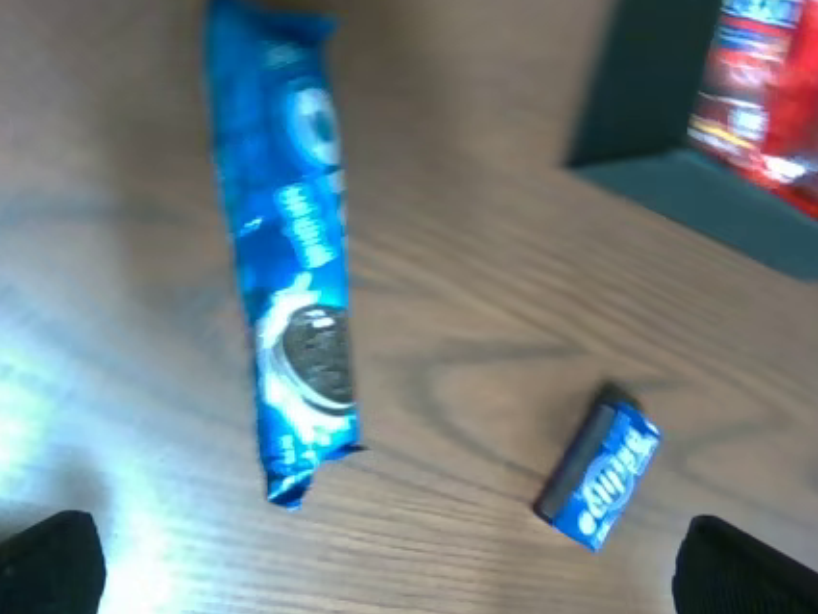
> Tell me how to nudge the arm so it's aiming right at the blue Oreo pack at (274, 120). Measure in centimetres.
4 cm left and 4 cm up should do it.
> The blue Oreo pack at (274, 120): still ahead of the fingertips after they advance 8 cm in the direction they face? Return a boolean.
true
